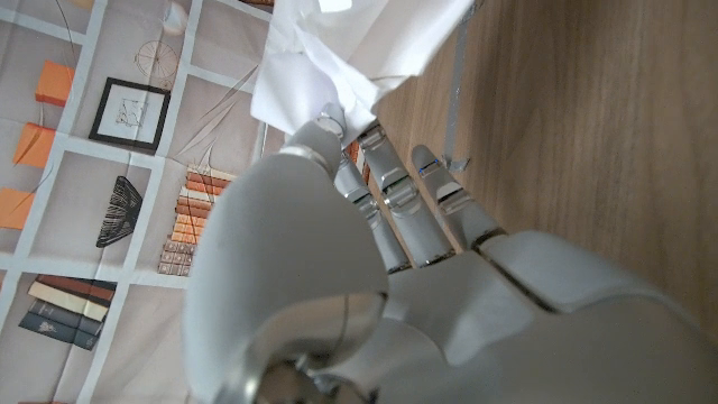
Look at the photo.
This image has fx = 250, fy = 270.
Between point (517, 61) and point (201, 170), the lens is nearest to point (517, 61).
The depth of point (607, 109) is 14.3 cm.
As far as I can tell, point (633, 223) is 12.6 cm from the camera.
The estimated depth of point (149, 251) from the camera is 43.5 cm.
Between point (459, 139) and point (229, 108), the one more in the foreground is point (459, 139).
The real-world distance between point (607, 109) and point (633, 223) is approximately 6.2 cm.
